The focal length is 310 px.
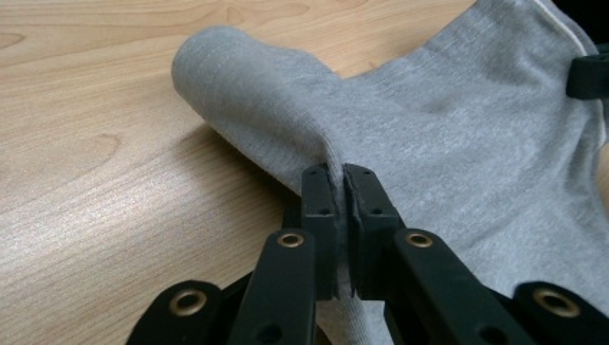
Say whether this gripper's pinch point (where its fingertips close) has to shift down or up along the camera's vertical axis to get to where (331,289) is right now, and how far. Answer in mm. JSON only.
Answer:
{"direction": "down", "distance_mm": 23}

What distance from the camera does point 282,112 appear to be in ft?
0.35

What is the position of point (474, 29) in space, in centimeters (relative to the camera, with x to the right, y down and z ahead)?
(11.0, -9.3, 20.0)

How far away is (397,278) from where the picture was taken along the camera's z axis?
71mm

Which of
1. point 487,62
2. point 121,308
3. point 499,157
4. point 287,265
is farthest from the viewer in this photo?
point 487,62

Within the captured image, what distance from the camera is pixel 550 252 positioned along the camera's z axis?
17.8 centimetres

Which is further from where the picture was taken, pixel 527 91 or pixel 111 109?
pixel 527 91

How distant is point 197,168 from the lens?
147 millimetres

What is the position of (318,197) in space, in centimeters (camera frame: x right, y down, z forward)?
(0.4, 0.7, 8.5)

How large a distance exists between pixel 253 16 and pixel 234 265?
0.15 m

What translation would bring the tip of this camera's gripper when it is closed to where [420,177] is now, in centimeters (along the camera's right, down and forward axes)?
(4.7, -0.5, 3.8)

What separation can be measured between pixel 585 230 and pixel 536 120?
0.07 m

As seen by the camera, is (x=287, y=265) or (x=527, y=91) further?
(x=527, y=91)

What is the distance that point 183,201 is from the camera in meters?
0.14

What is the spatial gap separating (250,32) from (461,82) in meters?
0.14

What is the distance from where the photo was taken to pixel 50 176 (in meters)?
0.12

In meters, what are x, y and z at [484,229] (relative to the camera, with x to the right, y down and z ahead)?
(0.097, 0.030, 0.166)

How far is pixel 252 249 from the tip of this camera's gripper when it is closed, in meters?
0.05

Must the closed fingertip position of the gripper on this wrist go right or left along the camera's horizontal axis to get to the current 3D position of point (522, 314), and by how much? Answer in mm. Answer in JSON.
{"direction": "right", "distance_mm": 29}

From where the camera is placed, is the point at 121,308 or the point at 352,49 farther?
the point at 352,49

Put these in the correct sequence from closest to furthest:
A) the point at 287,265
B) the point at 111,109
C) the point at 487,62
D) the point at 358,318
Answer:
the point at 287,265, the point at 358,318, the point at 111,109, the point at 487,62

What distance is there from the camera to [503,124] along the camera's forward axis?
183mm

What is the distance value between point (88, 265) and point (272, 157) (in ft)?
0.27

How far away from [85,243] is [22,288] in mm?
22

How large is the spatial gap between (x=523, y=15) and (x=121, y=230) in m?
0.25

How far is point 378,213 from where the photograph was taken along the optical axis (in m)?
0.08

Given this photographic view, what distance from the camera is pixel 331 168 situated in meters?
0.10
